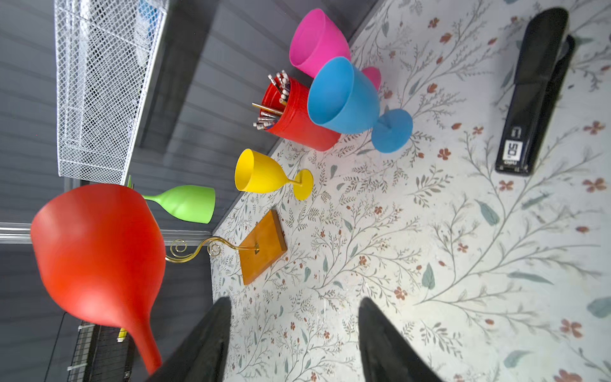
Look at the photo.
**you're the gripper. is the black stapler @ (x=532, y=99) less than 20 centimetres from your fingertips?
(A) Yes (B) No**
(B) No

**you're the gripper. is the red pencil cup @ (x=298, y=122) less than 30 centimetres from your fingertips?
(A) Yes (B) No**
(B) No

